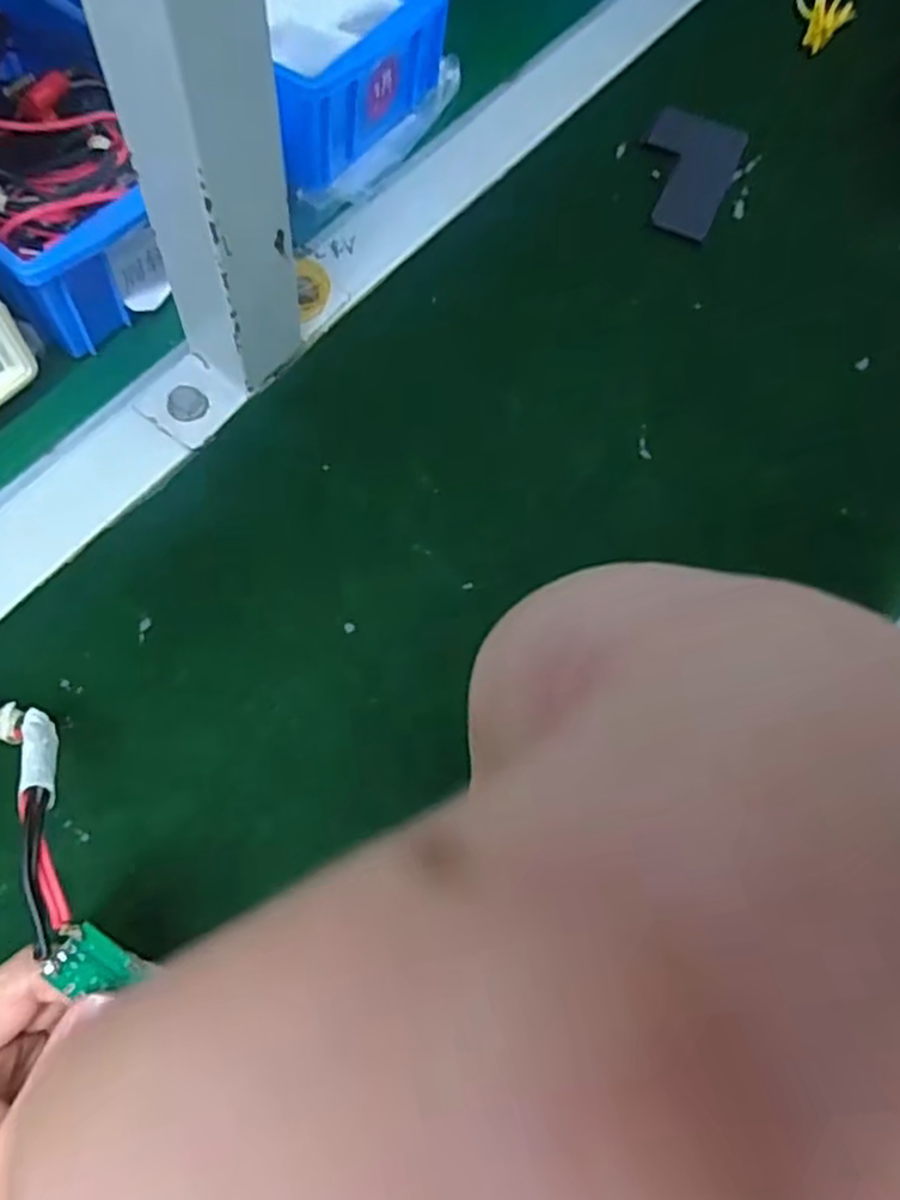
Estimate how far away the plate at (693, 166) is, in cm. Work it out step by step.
Edges: (705, 117), (666, 232)
Actual size ≈ 7.0 cm
Size in pixels = √((705 - 666)² + (232 - 117)²) = 121 px
Focal length ≈ 750 px
Distance from the camera = focal length · actual size / size in pixels = 750 · 7.0 / 121 = 43.4 cm
